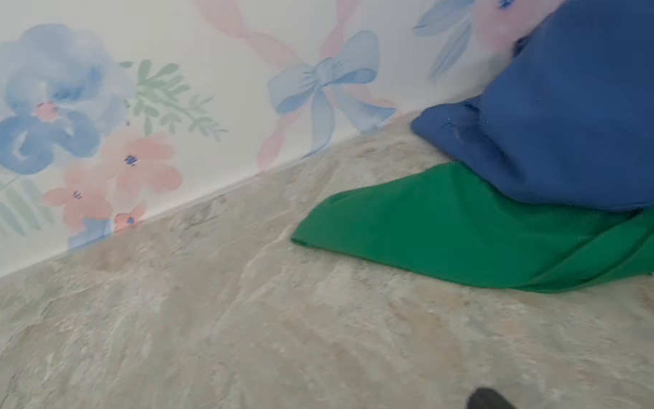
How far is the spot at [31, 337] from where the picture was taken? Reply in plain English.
It's about 40.5 centimetres away.
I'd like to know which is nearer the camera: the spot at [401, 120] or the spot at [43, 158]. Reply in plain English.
That would be the spot at [43, 158].
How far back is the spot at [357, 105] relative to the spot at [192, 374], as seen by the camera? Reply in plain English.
22.7 centimetres.
